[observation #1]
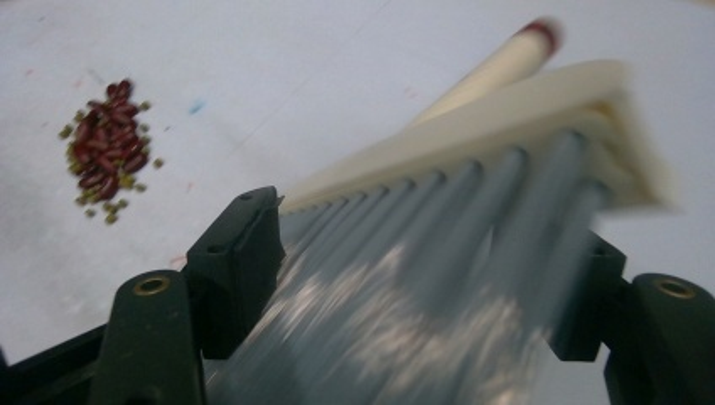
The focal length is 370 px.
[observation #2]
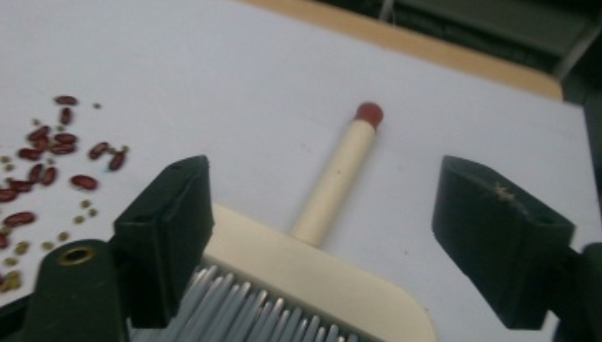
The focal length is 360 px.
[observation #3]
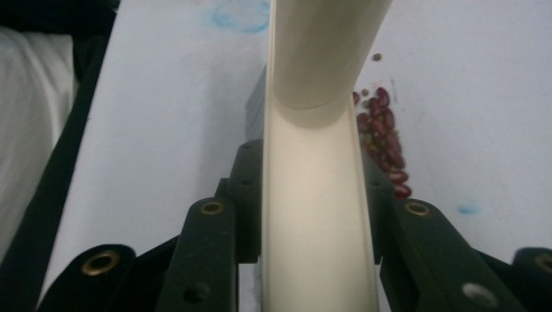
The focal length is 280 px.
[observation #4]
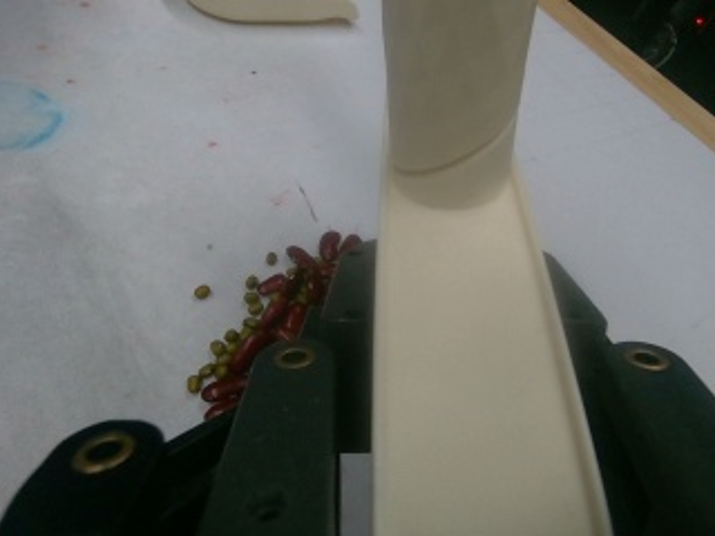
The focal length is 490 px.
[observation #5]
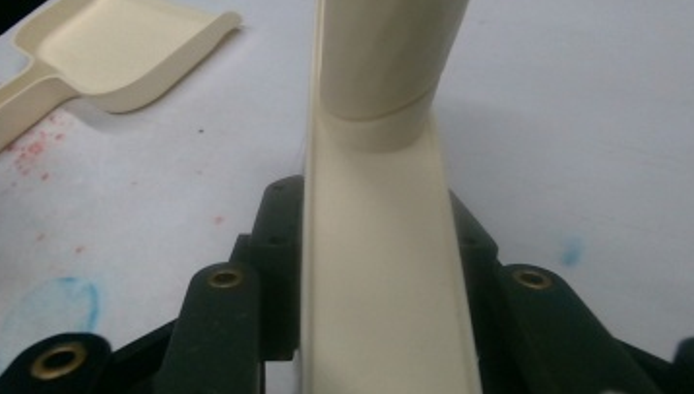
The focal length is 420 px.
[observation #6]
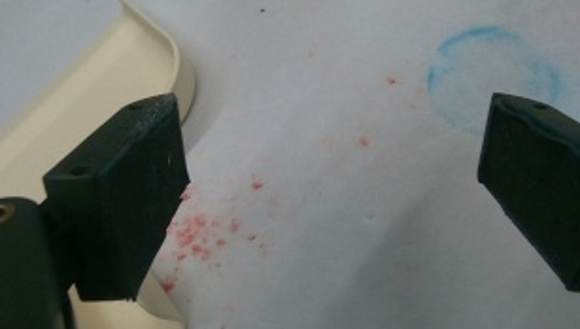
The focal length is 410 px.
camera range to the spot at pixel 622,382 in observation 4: 63 mm.
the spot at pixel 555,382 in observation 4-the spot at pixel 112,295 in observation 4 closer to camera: The spot at pixel 555,382 in observation 4.
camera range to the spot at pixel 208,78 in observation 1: 250 mm.
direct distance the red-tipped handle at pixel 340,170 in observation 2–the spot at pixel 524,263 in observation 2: 190 mm.
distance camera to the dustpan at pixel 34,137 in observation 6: 227 mm.
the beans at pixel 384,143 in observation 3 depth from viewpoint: 171 mm.
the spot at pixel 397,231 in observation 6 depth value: 138 mm.
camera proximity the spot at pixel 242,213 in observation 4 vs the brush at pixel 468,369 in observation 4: The brush at pixel 468,369 in observation 4.
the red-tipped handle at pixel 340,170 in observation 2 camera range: 258 mm.
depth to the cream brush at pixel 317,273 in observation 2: 185 mm.
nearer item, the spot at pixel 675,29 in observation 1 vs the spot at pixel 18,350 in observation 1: The spot at pixel 18,350 in observation 1.
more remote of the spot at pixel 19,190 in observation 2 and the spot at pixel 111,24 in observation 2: The spot at pixel 111,24 in observation 2.
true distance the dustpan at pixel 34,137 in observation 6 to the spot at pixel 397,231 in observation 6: 198 mm.
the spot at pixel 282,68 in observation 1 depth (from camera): 252 mm.
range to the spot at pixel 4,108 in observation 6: 250 mm.
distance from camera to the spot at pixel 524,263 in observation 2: 69 mm.
